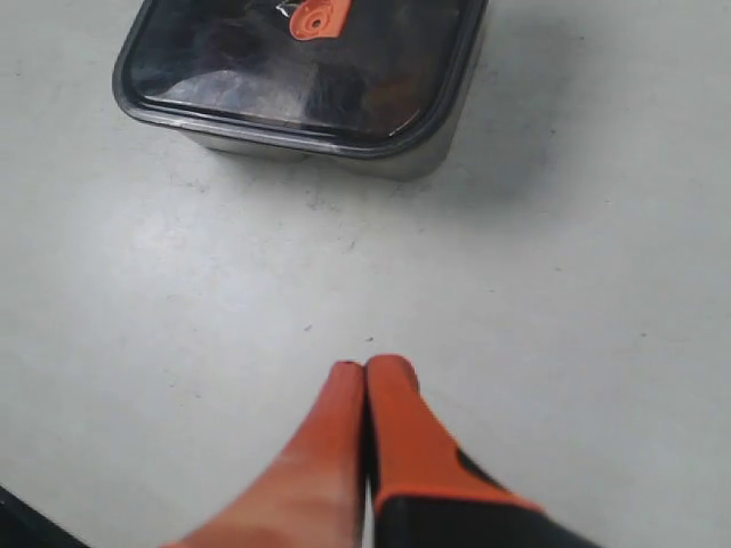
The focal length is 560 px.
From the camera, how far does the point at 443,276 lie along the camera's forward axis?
1.038 ft

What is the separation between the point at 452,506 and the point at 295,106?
25.6 centimetres

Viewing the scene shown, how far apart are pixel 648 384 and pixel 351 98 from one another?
200mm

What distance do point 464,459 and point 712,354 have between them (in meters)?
0.24

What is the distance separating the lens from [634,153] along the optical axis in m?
0.31

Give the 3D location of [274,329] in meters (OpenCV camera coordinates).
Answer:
(-0.053, 0.048, 0.337)

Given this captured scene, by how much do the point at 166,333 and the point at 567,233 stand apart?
24.9 centimetres

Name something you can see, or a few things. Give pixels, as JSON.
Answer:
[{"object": "box", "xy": [384, 161]}]

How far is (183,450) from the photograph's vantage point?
0.33 meters

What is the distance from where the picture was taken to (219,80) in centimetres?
31.5

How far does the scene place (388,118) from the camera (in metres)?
0.28

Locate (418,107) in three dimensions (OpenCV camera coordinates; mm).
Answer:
(27, -70, 279)

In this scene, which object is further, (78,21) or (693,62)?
(78,21)

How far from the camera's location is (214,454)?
1.063 feet

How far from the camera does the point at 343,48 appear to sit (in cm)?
29.7

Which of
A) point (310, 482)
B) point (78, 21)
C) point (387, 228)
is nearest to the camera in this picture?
point (310, 482)

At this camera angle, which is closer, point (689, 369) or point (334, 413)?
point (334, 413)

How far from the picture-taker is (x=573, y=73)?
1.085ft
